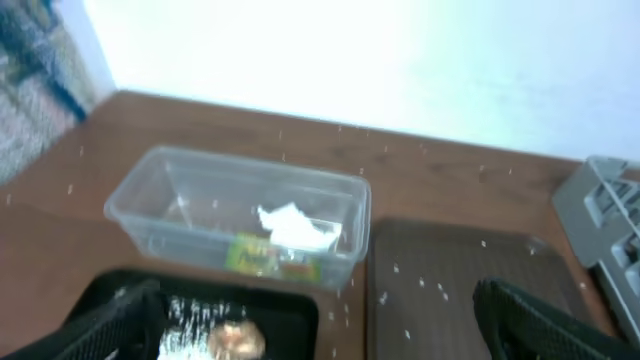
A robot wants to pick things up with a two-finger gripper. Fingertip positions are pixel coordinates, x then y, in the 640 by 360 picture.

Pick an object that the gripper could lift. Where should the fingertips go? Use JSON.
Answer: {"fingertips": [[77, 292], [95, 327]]}

